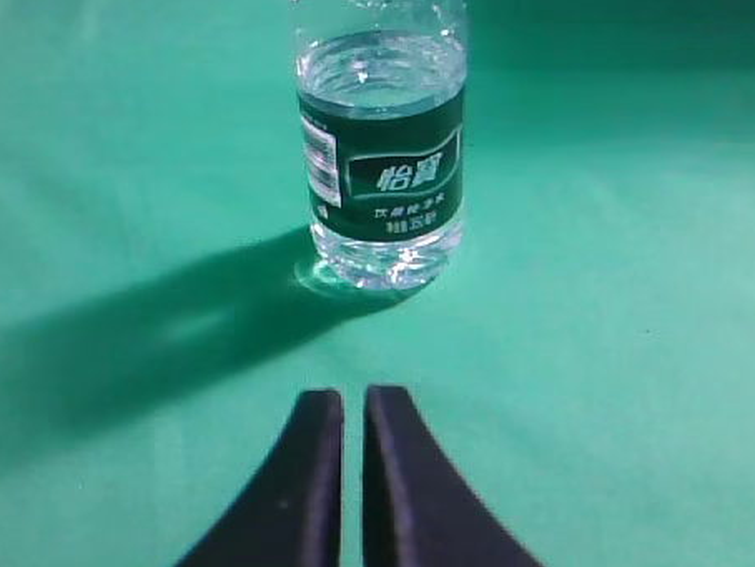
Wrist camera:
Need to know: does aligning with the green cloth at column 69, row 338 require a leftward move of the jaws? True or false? True.
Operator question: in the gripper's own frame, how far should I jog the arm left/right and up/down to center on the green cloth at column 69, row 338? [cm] left: 10.7, then down: 7.6
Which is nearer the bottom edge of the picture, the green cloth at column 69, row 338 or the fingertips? The fingertips.
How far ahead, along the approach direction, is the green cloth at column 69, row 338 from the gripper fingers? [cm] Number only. 17.6
